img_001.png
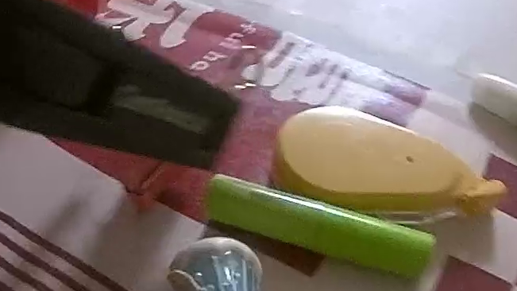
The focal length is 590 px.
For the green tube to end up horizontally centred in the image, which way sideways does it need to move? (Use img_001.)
left

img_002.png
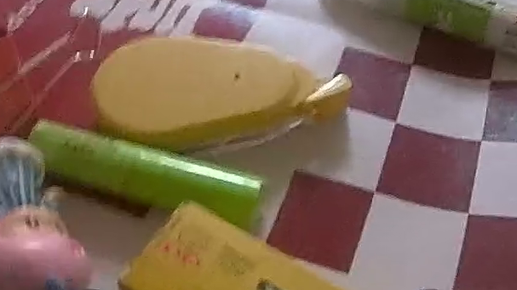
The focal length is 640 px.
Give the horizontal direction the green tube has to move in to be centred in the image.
right

